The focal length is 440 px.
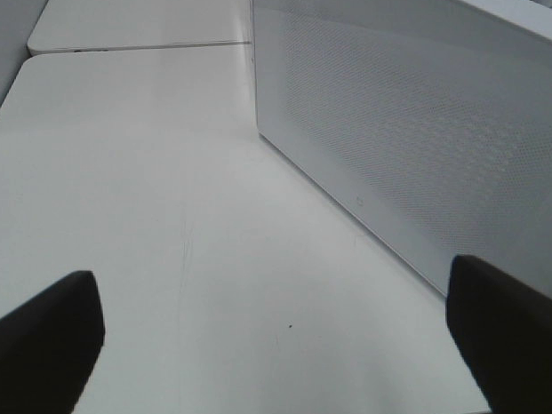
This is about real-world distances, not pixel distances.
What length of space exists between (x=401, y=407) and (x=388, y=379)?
2.1 cm

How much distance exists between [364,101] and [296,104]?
0.319ft

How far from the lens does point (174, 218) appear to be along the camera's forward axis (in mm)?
458

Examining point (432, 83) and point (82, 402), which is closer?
point (432, 83)

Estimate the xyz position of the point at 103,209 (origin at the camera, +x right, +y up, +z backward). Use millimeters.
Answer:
(-182, -2, -466)

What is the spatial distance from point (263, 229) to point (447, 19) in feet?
0.853

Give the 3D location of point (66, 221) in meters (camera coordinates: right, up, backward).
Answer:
(-0.216, -0.015, -0.457)

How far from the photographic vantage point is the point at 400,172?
0.361 m

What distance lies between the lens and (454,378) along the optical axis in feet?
1.172

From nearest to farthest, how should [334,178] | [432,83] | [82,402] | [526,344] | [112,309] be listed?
[526,344] < [432,83] < [82,402] < [112,309] < [334,178]

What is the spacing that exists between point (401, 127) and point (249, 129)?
0.250 meters

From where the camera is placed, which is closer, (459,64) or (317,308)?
(459,64)

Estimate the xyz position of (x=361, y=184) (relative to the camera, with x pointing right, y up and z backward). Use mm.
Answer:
(81, 21, -413)

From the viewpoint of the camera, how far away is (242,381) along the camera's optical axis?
0.357m

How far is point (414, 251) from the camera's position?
1.323 feet

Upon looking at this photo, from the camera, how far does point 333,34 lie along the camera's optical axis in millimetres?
343

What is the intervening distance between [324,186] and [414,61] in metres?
0.197

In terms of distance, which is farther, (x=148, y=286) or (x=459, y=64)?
(x=148, y=286)

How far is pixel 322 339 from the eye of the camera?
1.236ft

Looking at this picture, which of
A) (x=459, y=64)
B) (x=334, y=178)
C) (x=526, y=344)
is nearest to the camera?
(x=526, y=344)

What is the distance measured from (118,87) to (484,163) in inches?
19.23

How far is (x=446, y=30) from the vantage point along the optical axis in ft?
0.863

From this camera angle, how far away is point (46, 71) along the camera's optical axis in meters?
0.623
